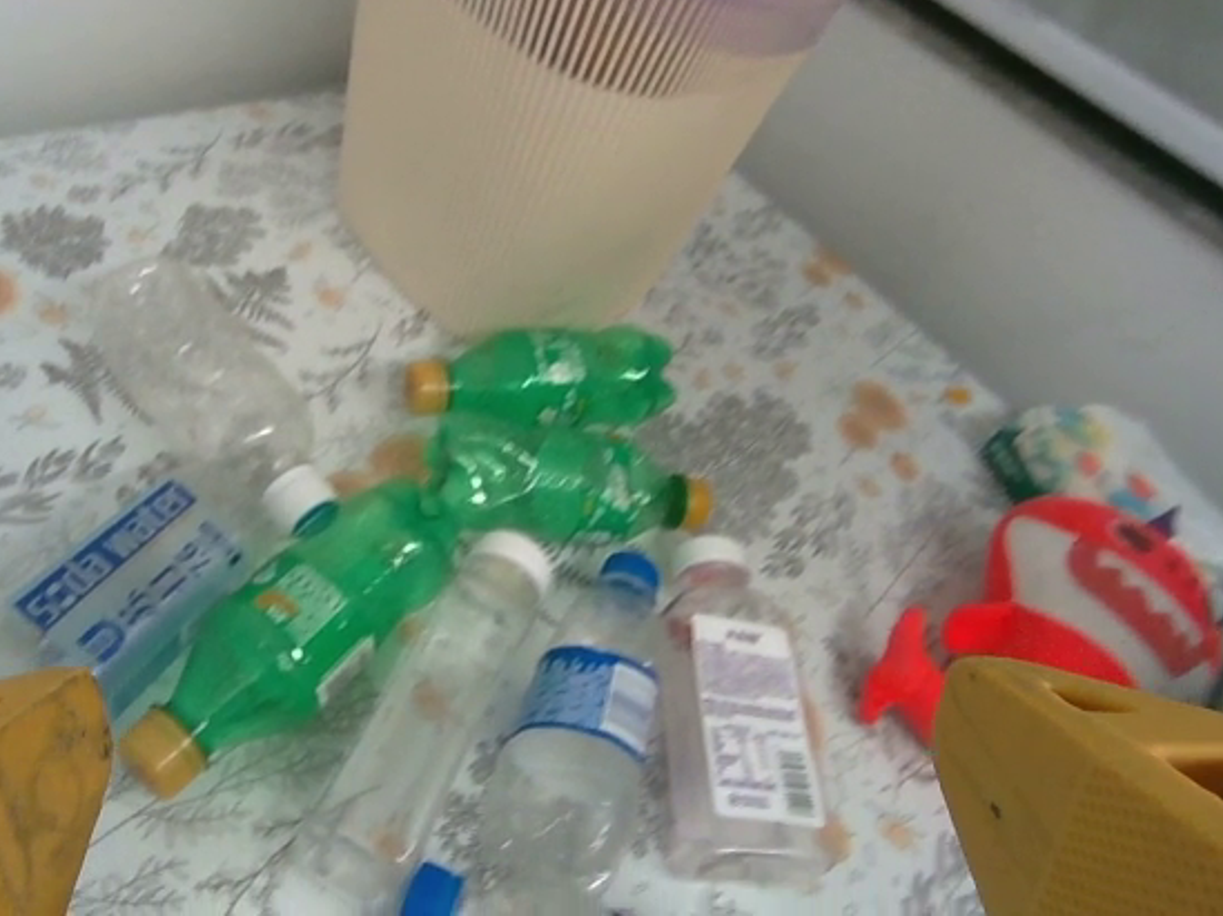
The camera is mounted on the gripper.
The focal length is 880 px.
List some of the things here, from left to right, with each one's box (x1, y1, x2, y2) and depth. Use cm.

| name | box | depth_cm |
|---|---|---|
| clear plastic bottle | [91, 256, 334, 533] | 48.4 |
| green plastic bottle | [120, 481, 459, 798] | 33.6 |
| clear plastic bottle | [276, 530, 550, 916] | 31.4 |
| green plastic bottle | [405, 325, 675, 426] | 47.9 |
| green plastic bottle | [428, 415, 713, 542] | 43.7 |
| clear plastic bottle | [479, 550, 659, 898] | 34.3 |
| clear plastic bottle | [659, 537, 826, 883] | 36.9 |
| red shark plush toy | [860, 497, 1221, 744] | 45.8 |

